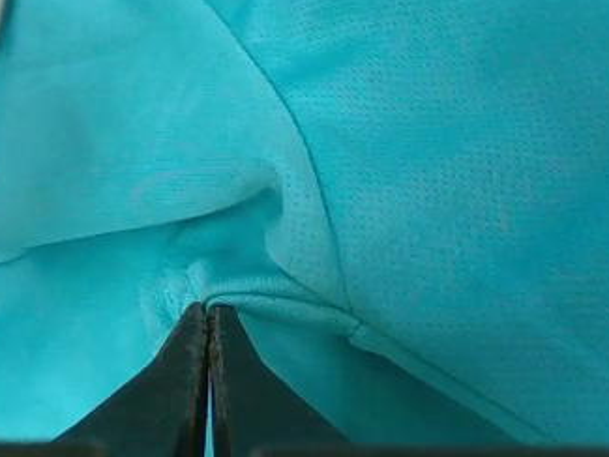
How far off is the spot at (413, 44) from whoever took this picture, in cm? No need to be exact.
15
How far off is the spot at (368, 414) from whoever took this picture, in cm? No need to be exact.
16
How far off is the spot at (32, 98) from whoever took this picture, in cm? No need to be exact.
21
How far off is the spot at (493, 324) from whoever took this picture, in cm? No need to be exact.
14
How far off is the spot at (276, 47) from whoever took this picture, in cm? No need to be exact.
17
